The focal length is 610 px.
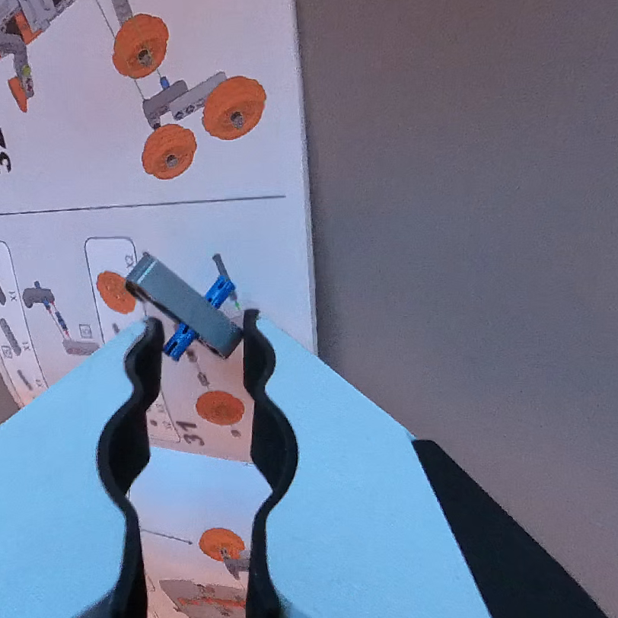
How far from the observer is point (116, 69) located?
0.153 meters

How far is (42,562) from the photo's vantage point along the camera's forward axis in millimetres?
68

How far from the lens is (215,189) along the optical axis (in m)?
0.155

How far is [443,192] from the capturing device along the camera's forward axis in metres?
0.140

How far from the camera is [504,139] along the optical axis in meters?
0.132

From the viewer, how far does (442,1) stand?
127 mm
